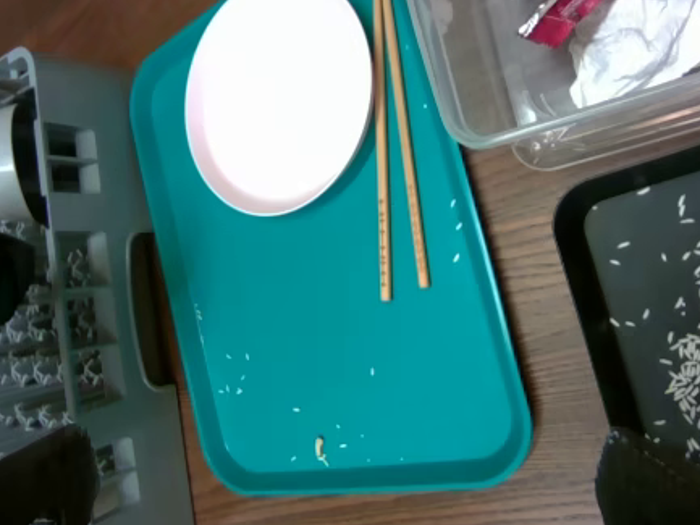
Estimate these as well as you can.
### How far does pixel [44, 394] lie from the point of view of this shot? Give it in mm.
608 millimetres

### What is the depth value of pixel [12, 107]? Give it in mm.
473 millimetres

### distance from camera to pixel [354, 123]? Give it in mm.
385 millimetres

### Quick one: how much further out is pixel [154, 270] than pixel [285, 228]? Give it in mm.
86 millimetres

